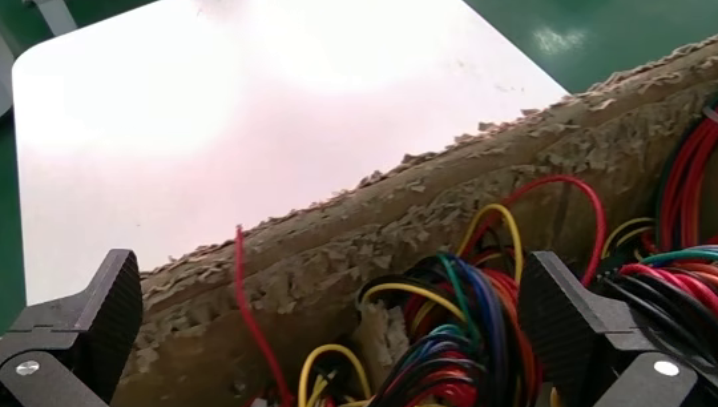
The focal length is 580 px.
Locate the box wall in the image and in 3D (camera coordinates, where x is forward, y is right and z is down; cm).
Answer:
(309,265), at (19.8, -1.8, 2.1)

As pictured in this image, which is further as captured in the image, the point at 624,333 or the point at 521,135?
the point at 521,135

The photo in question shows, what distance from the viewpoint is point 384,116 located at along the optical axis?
620mm

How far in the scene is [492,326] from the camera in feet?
0.61

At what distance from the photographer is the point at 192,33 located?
2.576 ft

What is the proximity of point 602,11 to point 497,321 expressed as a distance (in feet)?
5.79

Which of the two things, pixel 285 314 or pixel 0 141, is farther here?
pixel 0 141

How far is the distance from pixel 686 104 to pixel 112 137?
0.60 metres

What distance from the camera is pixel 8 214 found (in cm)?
155.5

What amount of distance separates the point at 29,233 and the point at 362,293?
0.51 m

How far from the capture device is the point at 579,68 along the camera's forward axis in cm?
158.2

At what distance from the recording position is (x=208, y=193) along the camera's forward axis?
58.5 cm

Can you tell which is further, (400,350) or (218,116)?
(218,116)

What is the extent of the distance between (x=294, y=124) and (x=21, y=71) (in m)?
0.46

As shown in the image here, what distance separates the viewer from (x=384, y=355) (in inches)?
7.80

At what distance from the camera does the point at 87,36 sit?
828 millimetres

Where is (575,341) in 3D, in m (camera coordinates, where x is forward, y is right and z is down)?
(0.124, 0.044, 0.029)

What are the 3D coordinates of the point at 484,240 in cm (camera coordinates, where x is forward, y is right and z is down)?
(22.4, 4.6, 1.4)
